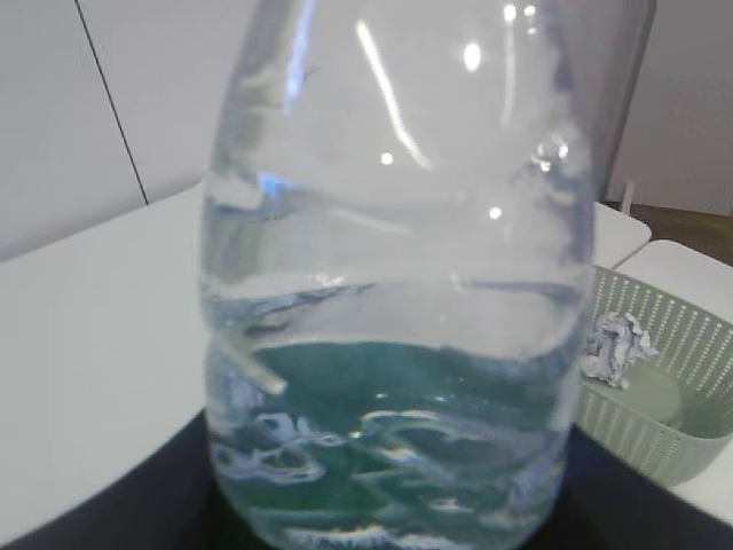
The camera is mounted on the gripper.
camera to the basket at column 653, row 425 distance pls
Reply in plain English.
As far as I can tell, the basket at column 653, row 425 is 0.453 m from the camera.

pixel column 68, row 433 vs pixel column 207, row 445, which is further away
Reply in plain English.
Seen from the camera, of pixel column 68, row 433 and pixel column 207, row 445 the further one is pixel column 68, row 433.

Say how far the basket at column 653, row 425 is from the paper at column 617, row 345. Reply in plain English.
A straight line from the basket at column 653, row 425 to the paper at column 617, row 345 would be 0.118 m long.

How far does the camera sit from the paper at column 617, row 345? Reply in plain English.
Looking through the camera, the paper at column 617, row 345 is about 0.559 m away.

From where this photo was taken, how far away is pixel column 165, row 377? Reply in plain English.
Seen from the camera, pixel column 165, row 377 lies at a depth of 0.625 m.

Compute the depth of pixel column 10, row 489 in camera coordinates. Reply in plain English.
The z-distance from the camera to pixel column 10, row 489 is 0.529 m.

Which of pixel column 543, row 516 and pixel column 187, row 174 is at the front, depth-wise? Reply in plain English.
In the comparison between pixel column 543, row 516 and pixel column 187, row 174, the closer to the camera is pixel column 543, row 516.

